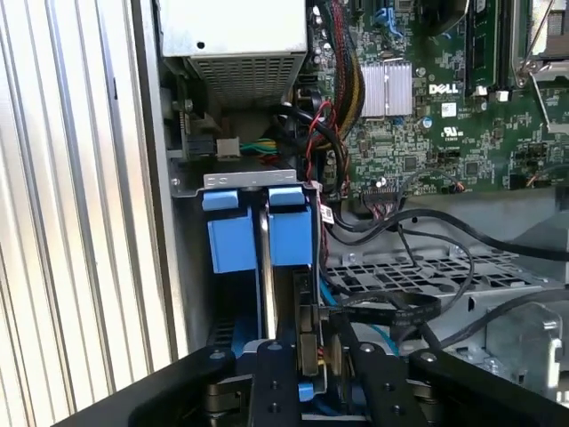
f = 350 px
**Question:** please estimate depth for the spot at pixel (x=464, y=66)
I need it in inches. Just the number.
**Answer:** 12.1

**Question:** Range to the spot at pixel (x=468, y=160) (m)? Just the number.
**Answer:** 0.323

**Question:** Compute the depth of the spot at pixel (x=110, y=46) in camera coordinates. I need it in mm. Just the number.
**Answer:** 291

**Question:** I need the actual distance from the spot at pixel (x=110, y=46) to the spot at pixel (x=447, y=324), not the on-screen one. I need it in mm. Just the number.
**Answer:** 346

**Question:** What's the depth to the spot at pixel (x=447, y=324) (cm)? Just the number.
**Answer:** 25.4

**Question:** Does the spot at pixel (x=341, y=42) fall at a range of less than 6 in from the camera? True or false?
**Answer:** false

